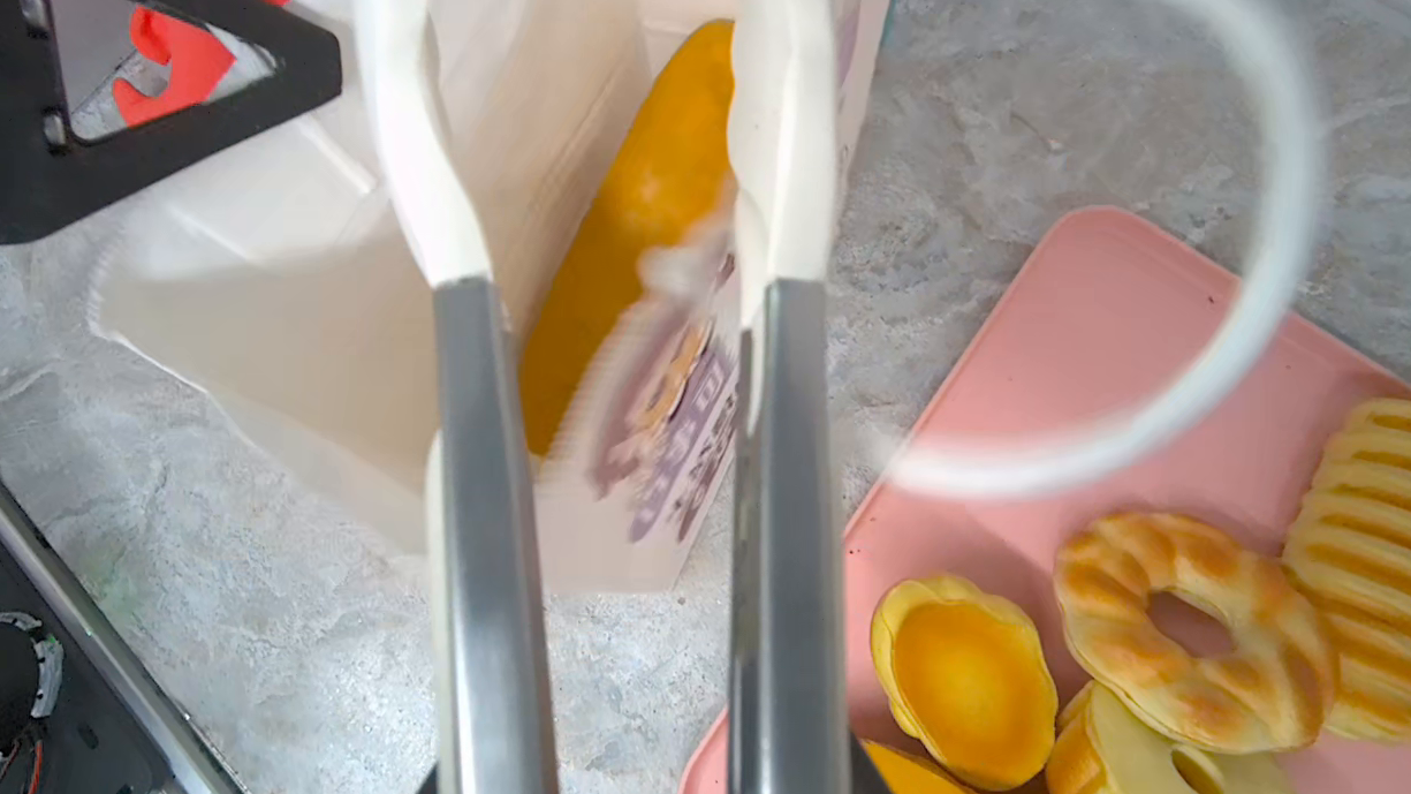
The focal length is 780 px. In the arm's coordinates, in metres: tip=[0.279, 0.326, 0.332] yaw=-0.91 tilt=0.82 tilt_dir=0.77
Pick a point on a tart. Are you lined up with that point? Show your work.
Tart: pixel (964, 675)
Spot straight below the gripper: (638, 774)
Error right in the image ~ 0.109 m
Error up in the image ~ -0.003 m
Image right, in the arm's axes = (cos(yaw), sin(yaw)) = (cos(-0.91), sin(-0.91)) = (0.614, -0.790)
Image up, in the arm's axes = (-sin(yaw), cos(yaw)) = (0.790, 0.614)
Move = error right * image right + error up * image up = 0.109 * (0.614, -0.790) + (-0.003) * (0.790, 0.614) = (0.065, -0.088) m
Goal = tip + move = (0.279, 0.326) + (0.065, -0.088) = (0.344, 0.238) m
Distance to move = sqrt(0.065**2 + (-0.088)**2) = 0.109 m
Lined up (within 0.02 m)? 0.109 >= 0.02, so no
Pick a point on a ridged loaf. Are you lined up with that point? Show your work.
Ridged loaf: pixel (1395, 526)
Spot straight below the gripper: (638, 774)
Error right in the image ~ 0.301 m
Error up in the image ~ 0.053 m
Image right, in the arm's axes = (cos(yaw), sin(yaw)) = (cos(-0.91), sin(-0.91)) = (0.614, -0.790)
Image up, in the arm's axes = (-sin(yaw), cos(yaw)) = (0.790, 0.614)
Move = error right * image right + error up * image up = 0.301 * (0.614, -0.790) + 0.053 * (0.790, 0.614) = (0.227, -0.205) m
Goal = tip + move = (0.279, 0.326) + (0.227, -0.205) = (0.506, 0.121) m
Distance to move = sqrt(0.227**2 + (-0.205)**2) = 0.306 m
Lined up (within 0.02 m)? 0.306 >= 0.02, so no
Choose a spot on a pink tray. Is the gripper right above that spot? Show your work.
Pink tray: pixel (1138, 299)
Spot straight below the gripper: (638, 774)
Error right in the image ~ 0.233 m
Error up in the image ~ 0.167 m
Image right, in the arm's axes = (cos(yaw), sin(yaw)) = (cos(-0.91), sin(-0.91)) = (0.614, -0.790)
Image up, in the arm's axes = (-sin(yaw), cos(yaw)) = (0.790, 0.614)
Move = error right * image right + error up * image up = 0.233 * (0.614, -0.790) + 0.167 * (0.790, 0.614) = (0.275, -0.082) m
Goal = tip + move = (0.279, 0.326) + (0.275, -0.082) = (0.554, 0.244) m
Distance to move = sqrt(0.275**2 + (-0.082)**2) = 0.287 m
Lined up (within 0.02 m)? 0.287 >= 0.02, so no
